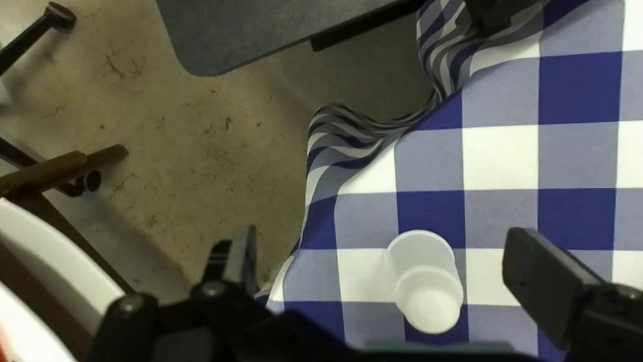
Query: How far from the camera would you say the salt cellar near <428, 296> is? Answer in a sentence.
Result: The camera is 25.9 cm from the salt cellar near <428, 296>.
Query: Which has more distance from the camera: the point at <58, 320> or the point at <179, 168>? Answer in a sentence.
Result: My answer is the point at <179, 168>.
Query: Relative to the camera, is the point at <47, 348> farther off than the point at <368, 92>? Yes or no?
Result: No
